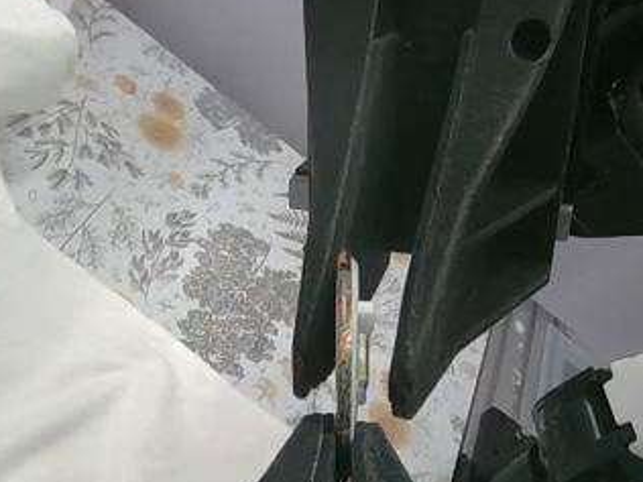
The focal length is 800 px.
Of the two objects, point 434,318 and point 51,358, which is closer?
point 434,318

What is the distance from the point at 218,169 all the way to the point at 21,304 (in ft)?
0.802

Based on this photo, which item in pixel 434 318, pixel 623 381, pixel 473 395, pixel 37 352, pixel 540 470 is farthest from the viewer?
pixel 473 395

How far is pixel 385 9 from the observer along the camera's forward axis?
0.180m

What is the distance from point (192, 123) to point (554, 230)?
21.56 inches

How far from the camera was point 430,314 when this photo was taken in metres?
0.150

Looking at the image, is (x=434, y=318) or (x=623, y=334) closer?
(x=434, y=318)

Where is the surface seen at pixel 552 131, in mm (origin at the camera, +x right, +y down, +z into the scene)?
(54, -25, 190)

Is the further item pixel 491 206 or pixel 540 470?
pixel 540 470

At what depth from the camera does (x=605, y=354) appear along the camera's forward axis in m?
0.848

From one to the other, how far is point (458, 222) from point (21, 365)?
0.367 m

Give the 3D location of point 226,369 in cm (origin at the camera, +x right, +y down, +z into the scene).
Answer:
(-6.5, 8.8, 54.4)

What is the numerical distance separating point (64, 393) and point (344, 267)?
353mm

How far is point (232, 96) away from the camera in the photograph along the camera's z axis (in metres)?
0.811

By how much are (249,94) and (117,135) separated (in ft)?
0.634

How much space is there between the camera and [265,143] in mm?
754

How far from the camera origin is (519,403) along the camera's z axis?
0.710 m

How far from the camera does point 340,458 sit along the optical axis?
12.9 centimetres

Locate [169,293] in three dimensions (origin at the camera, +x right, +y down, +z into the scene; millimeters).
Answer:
(-106, 38, 563)

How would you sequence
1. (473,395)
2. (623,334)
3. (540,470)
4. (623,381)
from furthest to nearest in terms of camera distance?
(623,334)
(473,395)
(540,470)
(623,381)

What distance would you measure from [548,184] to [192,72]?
2.008 ft

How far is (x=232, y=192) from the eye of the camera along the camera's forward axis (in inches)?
26.75

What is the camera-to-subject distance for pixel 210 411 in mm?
507
